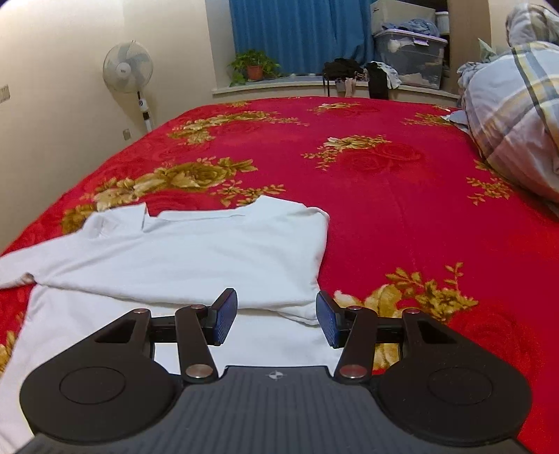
- Estimate the distance from the camera to the red blanket near (367, 182). In cm, please. Just the number.
= 51.1
- Which one's nearer, the point at (372, 386) or the point at (212, 166)?
= point at (372, 386)
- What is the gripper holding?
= The gripper isn't holding anything; its jaws are open over the white cloth.
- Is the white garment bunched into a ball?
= No, it is laid out mostly flat with some folds and creases.
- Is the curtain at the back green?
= No, it's blue.
